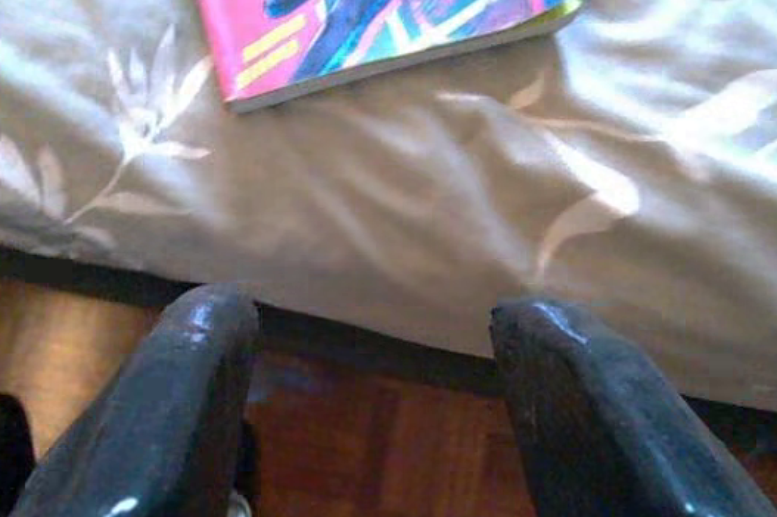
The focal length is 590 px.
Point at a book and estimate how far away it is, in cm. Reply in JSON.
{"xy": [378, 2], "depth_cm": 23.3}
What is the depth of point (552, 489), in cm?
8.1
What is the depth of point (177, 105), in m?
0.247
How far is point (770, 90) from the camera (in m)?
0.246
